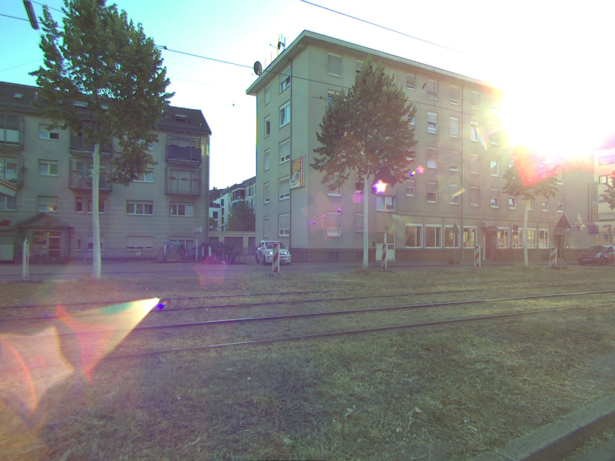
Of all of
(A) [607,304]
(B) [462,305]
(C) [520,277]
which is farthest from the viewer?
(C) [520,277]

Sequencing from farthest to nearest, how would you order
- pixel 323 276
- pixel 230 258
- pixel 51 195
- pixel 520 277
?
pixel 51 195 → pixel 230 258 → pixel 520 277 → pixel 323 276

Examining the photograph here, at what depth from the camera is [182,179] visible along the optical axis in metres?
35.9

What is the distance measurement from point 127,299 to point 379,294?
6.20m

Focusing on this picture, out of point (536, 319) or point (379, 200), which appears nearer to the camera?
point (536, 319)

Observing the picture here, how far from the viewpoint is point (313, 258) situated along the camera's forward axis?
84.1 feet

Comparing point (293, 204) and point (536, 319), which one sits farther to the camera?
point (293, 204)

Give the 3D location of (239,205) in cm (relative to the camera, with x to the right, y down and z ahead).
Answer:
(-1299, -462, 7151)

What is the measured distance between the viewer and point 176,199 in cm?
3561

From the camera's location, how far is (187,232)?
35.8 metres

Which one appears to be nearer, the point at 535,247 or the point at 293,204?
the point at 293,204

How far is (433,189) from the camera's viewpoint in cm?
3136

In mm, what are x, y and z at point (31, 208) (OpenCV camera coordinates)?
(-22859, -1741, 30119)

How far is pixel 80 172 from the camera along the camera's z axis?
105 feet

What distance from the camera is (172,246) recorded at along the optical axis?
2709 cm

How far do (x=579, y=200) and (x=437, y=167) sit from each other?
68.4 ft

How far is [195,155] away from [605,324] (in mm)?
33583

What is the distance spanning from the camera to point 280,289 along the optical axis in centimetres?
1025

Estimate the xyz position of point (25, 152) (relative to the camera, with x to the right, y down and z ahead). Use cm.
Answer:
(-2325, -619, 3002)

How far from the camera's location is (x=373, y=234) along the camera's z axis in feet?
92.3

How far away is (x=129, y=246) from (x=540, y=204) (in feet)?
129

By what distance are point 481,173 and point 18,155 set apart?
128ft

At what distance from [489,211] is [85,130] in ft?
109
